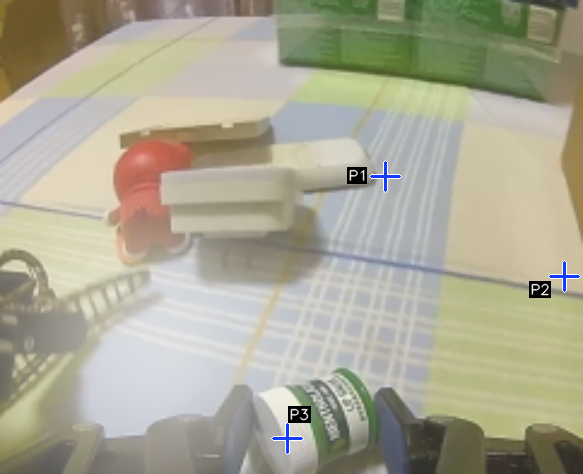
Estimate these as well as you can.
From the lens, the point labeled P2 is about 219 mm away.
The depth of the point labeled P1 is 294 mm.
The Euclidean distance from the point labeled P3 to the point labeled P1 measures 208 mm.
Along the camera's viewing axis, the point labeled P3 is 116 mm out.
